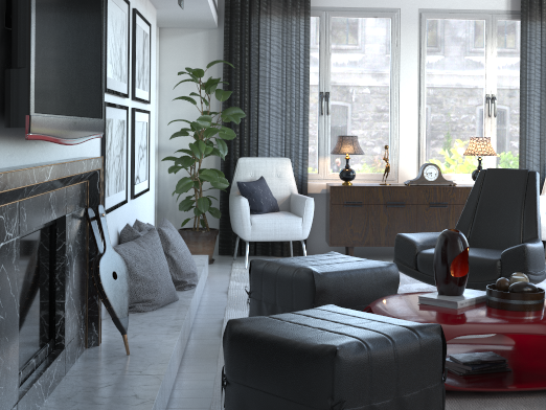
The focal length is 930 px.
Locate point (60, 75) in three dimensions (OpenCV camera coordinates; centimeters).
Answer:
(-63, -39, 276)

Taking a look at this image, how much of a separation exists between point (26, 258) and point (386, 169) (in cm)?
482

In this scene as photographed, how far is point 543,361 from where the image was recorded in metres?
4.11

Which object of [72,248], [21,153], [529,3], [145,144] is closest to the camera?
[21,153]

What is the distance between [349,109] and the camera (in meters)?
7.78

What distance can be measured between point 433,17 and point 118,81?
3855 millimetres

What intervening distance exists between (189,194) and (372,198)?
1554 mm

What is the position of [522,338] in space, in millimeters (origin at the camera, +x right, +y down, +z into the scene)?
(1182, 630, 4403)

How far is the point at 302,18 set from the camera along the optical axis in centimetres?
760

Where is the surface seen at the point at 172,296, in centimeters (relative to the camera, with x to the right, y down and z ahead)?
(-51, 46, 474)

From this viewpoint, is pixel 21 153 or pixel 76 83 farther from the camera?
pixel 76 83

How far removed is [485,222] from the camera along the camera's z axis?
5.59 metres

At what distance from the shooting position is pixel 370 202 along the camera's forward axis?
24.0ft

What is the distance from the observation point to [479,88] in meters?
7.80

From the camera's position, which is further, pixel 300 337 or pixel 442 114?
pixel 442 114

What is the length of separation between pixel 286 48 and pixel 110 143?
3.39 meters

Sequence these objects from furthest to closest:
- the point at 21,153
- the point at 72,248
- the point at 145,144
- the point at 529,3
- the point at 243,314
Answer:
the point at 529,3, the point at 145,144, the point at 243,314, the point at 72,248, the point at 21,153

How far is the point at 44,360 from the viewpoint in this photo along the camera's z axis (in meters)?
3.22

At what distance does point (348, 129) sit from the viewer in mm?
7795

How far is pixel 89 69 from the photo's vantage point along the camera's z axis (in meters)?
3.24

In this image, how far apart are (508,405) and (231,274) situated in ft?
11.1

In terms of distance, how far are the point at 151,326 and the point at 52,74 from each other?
1.80 metres

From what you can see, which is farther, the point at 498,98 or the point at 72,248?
the point at 498,98
